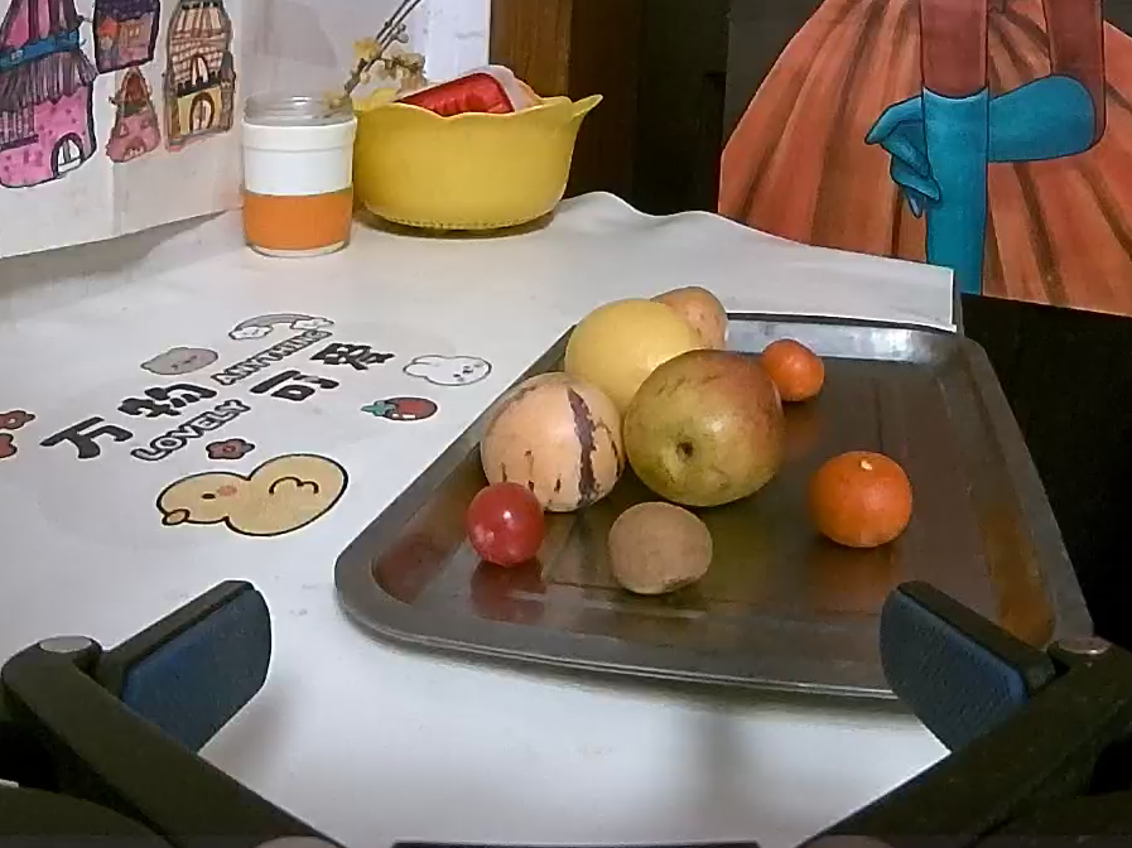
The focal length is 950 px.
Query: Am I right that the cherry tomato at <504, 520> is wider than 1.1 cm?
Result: yep
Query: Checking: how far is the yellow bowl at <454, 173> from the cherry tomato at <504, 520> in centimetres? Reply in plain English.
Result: Looks like 43.5 cm.
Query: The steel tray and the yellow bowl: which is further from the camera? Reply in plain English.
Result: That's the yellow bowl.
